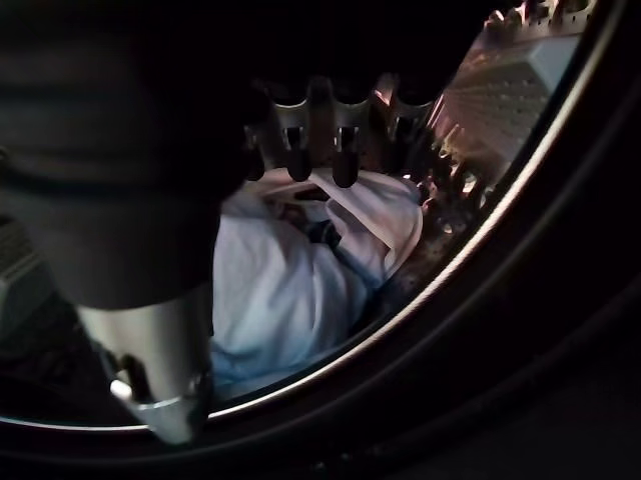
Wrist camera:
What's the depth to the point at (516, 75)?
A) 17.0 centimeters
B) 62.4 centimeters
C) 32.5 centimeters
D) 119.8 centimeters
A) 17.0 centimeters
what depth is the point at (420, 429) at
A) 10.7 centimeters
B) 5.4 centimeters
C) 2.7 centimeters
A) 10.7 centimeters
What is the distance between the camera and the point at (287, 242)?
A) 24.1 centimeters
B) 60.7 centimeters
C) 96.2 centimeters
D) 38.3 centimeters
A) 24.1 centimeters
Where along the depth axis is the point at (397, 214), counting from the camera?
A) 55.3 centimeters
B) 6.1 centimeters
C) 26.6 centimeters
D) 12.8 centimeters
C) 26.6 centimeters
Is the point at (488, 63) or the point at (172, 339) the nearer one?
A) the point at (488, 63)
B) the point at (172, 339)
B) the point at (172, 339)
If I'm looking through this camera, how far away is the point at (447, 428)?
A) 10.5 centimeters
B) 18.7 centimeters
A) 10.5 centimeters
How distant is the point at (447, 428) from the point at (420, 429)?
0.9 centimeters.
